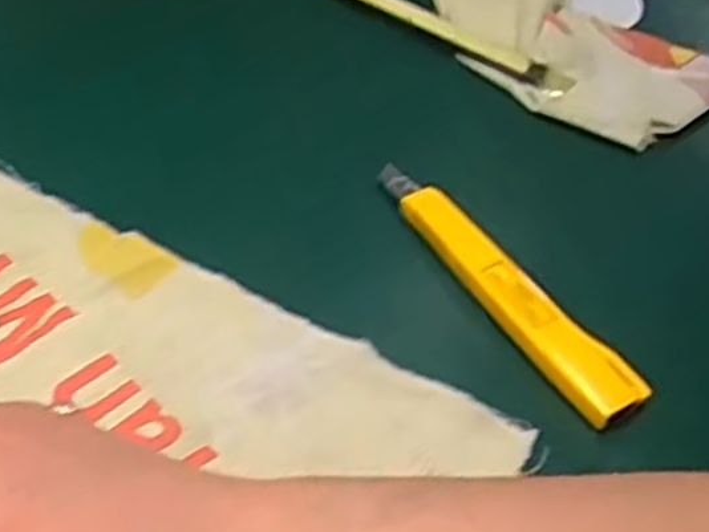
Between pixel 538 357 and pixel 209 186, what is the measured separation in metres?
0.38

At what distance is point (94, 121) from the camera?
663 mm

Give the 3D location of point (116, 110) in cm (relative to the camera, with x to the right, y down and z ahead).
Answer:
(-15.7, -10.2, 65.9)

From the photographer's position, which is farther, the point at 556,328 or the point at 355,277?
the point at 355,277

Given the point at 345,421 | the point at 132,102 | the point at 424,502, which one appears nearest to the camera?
the point at 424,502

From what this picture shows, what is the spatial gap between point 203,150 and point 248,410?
36.7cm

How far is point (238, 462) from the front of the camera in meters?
0.32

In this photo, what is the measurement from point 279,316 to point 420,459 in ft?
0.24

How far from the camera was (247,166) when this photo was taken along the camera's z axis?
663 millimetres

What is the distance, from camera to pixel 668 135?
443 mm

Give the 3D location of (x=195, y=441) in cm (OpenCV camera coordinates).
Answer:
(-5.0, 5.5, 31.8)

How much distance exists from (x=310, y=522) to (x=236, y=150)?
1.516ft

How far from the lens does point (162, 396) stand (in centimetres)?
32.9

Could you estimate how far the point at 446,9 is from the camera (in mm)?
500

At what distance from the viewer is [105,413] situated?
0.33 meters

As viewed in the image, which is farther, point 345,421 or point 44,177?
point 44,177

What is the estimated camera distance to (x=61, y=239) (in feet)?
1.22

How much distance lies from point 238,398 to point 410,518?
111 millimetres

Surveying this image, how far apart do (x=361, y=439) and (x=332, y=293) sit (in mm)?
354

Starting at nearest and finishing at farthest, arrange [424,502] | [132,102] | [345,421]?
[424,502] → [345,421] → [132,102]

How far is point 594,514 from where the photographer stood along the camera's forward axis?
0.26 meters

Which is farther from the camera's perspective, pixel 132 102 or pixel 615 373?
pixel 132 102

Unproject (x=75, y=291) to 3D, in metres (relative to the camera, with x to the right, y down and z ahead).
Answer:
(-0.099, 0.009, 0.356)
